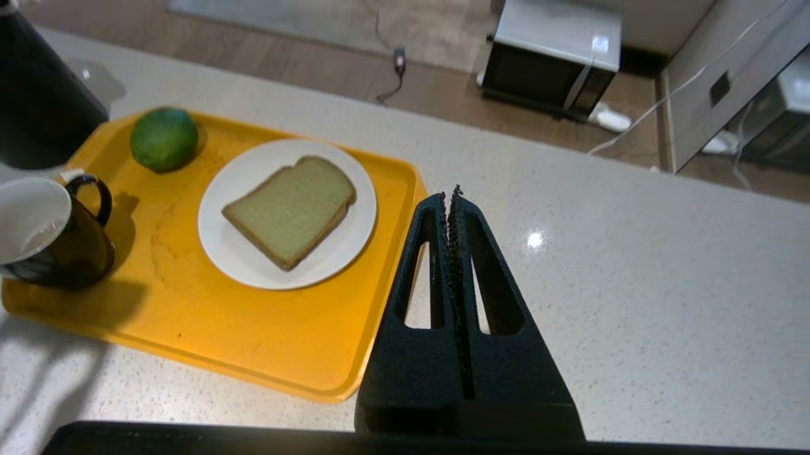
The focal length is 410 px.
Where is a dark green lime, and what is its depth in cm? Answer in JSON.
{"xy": [163, 138], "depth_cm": 47.9}
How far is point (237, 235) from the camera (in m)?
0.464
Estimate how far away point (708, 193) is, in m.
0.542
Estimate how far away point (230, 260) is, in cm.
44.5
